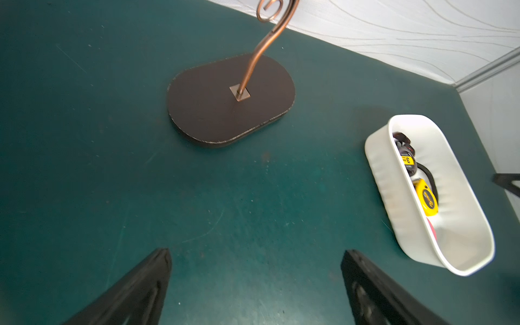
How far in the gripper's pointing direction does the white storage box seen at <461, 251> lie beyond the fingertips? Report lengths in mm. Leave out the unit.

145

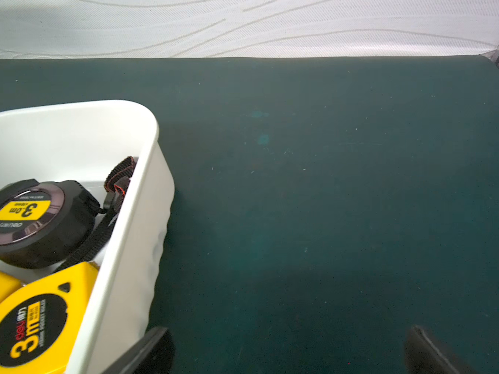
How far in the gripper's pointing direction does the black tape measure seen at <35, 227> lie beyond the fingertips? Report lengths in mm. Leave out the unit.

76

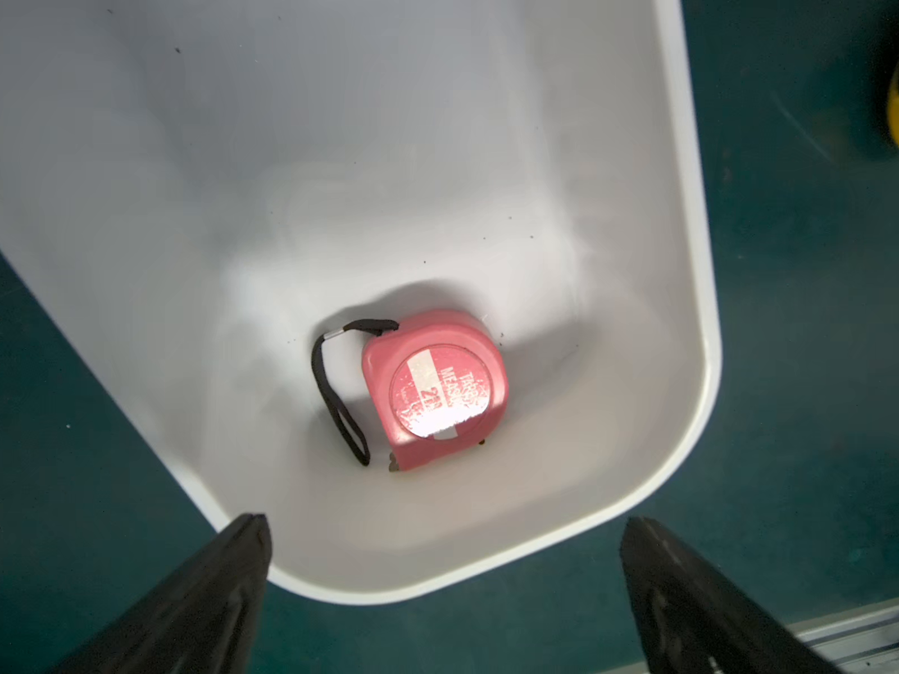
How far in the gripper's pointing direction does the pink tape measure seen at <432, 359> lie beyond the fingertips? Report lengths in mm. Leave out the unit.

68

